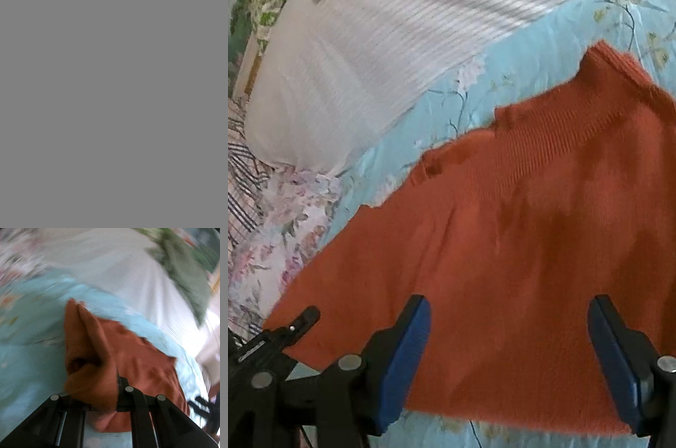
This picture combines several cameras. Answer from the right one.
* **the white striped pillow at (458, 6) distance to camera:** 39.1 centimetres
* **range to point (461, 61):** 46.9 centimetres
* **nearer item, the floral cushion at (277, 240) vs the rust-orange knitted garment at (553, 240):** the rust-orange knitted garment
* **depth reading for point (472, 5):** 38.5 centimetres
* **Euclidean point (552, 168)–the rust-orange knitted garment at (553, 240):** 7.0 centimetres
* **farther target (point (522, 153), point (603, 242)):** point (522, 153)
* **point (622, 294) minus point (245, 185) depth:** -63.3 centimetres
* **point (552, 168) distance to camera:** 24.3 centimetres
